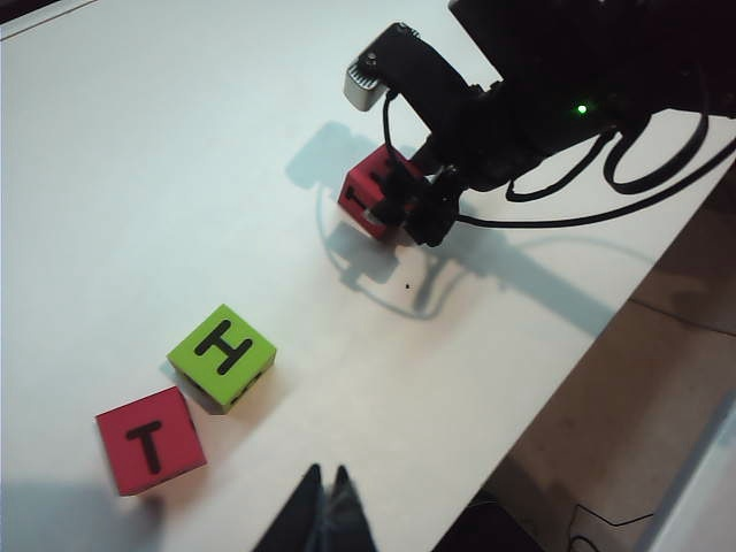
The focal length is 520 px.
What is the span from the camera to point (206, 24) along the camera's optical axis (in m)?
0.514

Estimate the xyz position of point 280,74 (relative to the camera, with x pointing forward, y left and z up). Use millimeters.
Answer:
(512, 96, 199)

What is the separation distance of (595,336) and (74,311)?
43.8 cm

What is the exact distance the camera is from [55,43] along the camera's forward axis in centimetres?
46.8

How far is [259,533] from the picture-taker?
365 mm

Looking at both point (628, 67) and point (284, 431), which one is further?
point (284, 431)

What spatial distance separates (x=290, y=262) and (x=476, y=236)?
0.585ft

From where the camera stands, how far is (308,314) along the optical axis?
43.0 centimetres

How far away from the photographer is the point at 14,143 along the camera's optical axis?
426 mm

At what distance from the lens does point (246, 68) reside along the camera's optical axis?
50.6 cm

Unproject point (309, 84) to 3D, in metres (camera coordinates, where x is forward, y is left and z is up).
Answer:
(0.516, 0.067, 0.190)

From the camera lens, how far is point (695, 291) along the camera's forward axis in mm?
1478

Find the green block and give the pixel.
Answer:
(221, 355)

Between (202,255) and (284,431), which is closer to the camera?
(284,431)

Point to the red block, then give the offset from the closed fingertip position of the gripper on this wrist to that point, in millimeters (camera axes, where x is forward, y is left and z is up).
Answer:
(151, 439), offset (231, 131, -63)

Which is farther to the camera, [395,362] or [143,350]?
[395,362]

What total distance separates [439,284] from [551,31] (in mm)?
246

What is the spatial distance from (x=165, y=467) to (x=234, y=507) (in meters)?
0.070

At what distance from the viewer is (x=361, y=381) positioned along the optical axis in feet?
1.376
